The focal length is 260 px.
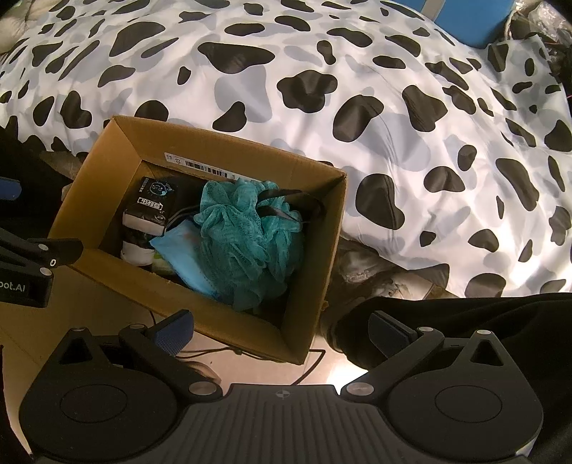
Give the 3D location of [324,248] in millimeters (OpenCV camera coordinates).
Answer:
(36, 0, 228)

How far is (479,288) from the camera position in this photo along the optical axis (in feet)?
1.095

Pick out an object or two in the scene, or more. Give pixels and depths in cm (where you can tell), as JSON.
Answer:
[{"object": "black strap", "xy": [286, 203], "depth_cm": 25.7}, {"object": "black tissue pack", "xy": [150, 211], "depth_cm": 26.7}, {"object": "cow-print duvet", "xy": [393, 107], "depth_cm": 28.4}, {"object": "open cardboard box", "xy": [322, 228], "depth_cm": 24.5}, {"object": "light blue face mask", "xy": [182, 253], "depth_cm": 28.8}, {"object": "teal mesh bath pouf", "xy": [247, 232]}]

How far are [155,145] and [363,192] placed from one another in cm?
24.5

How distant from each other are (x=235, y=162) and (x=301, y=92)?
0.122m

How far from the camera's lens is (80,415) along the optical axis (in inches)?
1.44

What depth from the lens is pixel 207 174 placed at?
290 millimetres

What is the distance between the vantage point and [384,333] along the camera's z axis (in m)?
0.111

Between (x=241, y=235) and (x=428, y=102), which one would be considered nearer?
(x=241, y=235)

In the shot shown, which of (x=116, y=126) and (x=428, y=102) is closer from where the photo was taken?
(x=116, y=126)

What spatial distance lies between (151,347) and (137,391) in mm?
24

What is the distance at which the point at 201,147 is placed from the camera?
9.78 inches

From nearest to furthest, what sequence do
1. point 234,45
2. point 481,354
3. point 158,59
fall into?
point 481,354 < point 158,59 < point 234,45

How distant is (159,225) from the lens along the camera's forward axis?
27.0cm

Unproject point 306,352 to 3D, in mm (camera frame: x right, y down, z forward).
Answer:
(18, 77, 190)

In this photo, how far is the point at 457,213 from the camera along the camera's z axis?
0.931 feet

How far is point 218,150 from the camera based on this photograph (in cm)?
24.4

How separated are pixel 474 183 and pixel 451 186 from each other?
5.2 centimetres
